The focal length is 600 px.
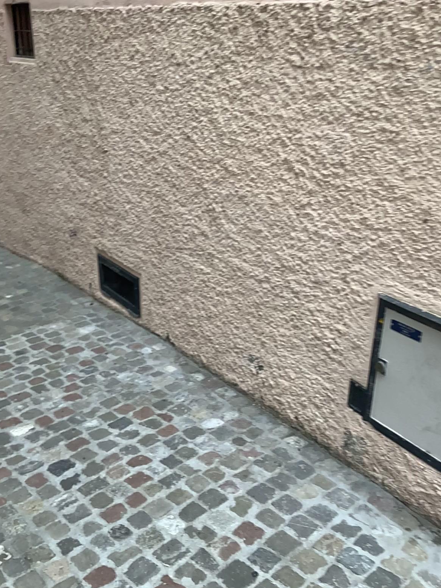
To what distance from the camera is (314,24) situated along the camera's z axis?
2172 mm

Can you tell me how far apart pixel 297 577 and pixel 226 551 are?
9.9 inches

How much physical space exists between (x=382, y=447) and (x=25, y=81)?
11.6 ft

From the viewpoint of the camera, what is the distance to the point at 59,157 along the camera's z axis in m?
4.14

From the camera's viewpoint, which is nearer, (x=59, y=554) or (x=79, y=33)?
(x=59, y=554)

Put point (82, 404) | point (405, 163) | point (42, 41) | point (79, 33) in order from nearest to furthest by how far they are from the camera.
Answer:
point (405, 163) < point (82, 404) < point (79, 33) < point (42, 41)

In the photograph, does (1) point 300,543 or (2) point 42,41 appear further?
(2) point 42,41

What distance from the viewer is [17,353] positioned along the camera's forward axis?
11.8 ft

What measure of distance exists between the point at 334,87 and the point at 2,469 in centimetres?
198

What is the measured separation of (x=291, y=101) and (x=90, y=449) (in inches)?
65.9

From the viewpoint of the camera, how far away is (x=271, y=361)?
2.84 metres

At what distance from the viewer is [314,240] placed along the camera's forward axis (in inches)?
94.8

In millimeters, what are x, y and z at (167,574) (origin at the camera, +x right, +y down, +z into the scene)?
(-172, 904, 1936)

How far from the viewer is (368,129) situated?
6.75 ft

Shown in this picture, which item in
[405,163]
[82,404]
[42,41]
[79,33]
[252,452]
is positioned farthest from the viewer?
[42,41]

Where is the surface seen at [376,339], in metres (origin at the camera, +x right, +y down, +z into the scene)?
(0.57, 0.17, 2.20)

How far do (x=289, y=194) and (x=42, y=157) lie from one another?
8.08ft

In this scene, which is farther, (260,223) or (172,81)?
(172,81)

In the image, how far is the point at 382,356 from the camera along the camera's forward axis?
2.22m

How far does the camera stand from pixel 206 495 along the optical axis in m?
2.32

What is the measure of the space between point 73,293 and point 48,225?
21.5 inches

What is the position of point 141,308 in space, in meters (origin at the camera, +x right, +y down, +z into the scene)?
(-0.48, 0.09, 3.71)

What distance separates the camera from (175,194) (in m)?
3.19
